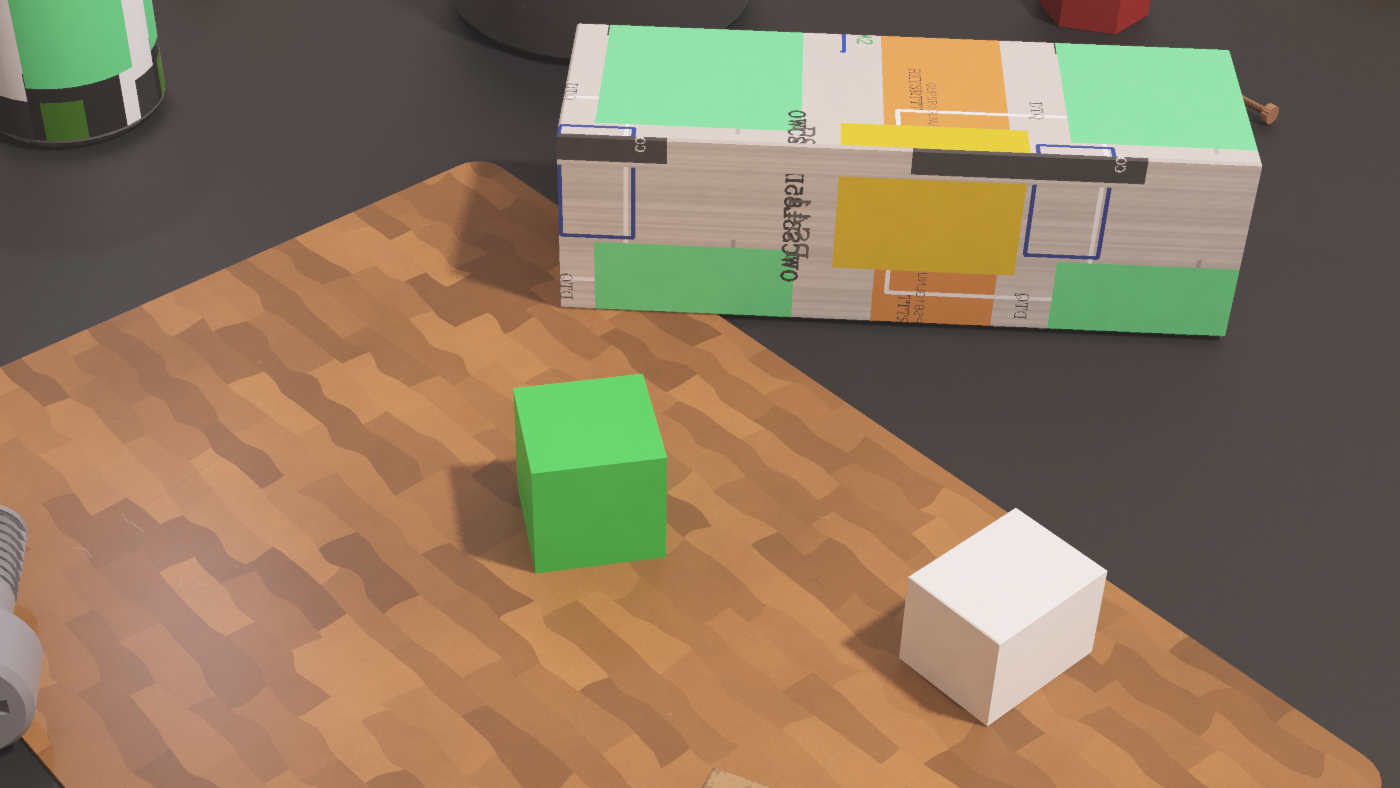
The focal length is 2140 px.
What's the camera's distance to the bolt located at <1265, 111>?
31.0 in

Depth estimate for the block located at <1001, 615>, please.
21.4 in

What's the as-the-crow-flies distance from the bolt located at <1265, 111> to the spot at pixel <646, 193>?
10.3 in

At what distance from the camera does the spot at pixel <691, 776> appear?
21.3 in

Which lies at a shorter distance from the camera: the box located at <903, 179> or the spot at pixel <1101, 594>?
the spot at pixel <1101, 594>

